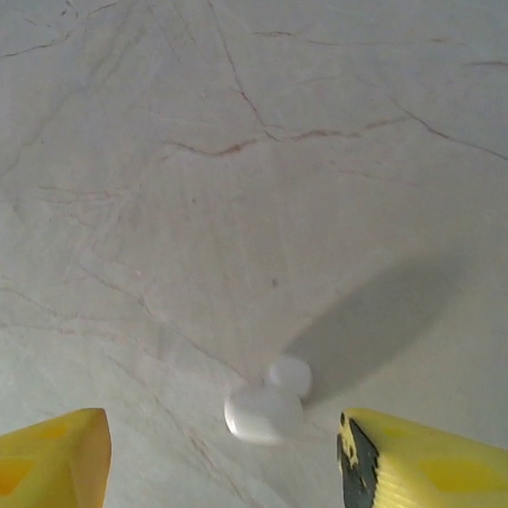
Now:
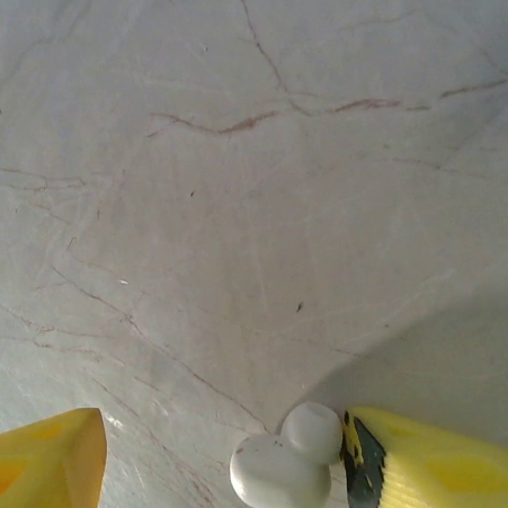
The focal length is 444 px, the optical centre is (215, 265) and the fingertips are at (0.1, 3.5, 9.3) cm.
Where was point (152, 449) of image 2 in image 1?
[157, 413]
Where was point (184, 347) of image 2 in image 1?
[185, 322]
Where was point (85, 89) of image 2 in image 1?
[112, 125]
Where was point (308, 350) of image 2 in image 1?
[281, 316]
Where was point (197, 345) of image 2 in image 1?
[196, 319]
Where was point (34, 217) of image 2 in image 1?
[65, 225]
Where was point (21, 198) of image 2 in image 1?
[55, 210]
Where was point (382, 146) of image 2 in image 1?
[329, 162]
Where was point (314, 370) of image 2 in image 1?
[286, 331]
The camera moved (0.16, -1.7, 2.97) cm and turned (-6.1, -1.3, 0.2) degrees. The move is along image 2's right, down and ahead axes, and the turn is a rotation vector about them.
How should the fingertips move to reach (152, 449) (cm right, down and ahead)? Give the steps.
Same point in image 1: (157, 413)
Lens distortion: small
Corrected for the turn = (157, 413) rotated by (6.1, 1.3, -0.2) degrees = (169, 362)
Parallax in y = 362 - 449 = -87 px
Pixels from centre = 362 - 265 = 97 px
Depth = (focal length · move down - pixels from centre · move ahead) / parallax = (444 · (-1.7) - 97 · 2.97) / (-87) = (-754.8 - 288.09) / (-87) = -1042.89 / (-87) = 12.0 cm
Right of the camera = (x - centre x) · depth / focal length = (152 - 215) · 12.0 / 444 = -1.7 cm
Down from the camera = (y - centre y) · depth / focal length = (449 - 265) · 12.0 / 444 = 5.0 cm
Offset = (right, down, depth) - fingertips = (-1.7, 5.0, 12.0) - (0.1, 3.5, 9.3) = (-1.8, 1.5, 2.7) cm
Would closing now pinch that exact spot? no
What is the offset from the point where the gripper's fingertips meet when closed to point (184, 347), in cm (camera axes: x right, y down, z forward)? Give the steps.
Same point in image 1: (185, 322)
Lens distortion: small
Corrected for the turn = (185, 322) rotated by (6.1, 1.3, -0.2) degrees = (195, 274)
Parallax in y = 274 - 347 = -73 px
Pixels from centre = 274 - 265 = 9 px
Depth = (focal length · move down - pixels from centre · move ahead) / parallax = (444 · (-1.7) - 9 · 2.97) / (-73) = (-754.8 - 26.73) / (-73) = -781.53 / (-73) = 10.7 cm
Right of the camera = (x - centre x) · depth / focal length = (184 - 215) · 10.7 / 444 = -0.7 cm
Down from the camera = (y - centre y) · depth / focal length = (347 - 265) · 10.7 / 444 = 2.0 cm
Offset = (right, down, depth) - fingertips = (-0.7, 2.0, 10.7) - (0.1, 3.5, 9.3) = (-0.8, -1.5, 1.4) cm
Would closing now pinch that exact spot? no
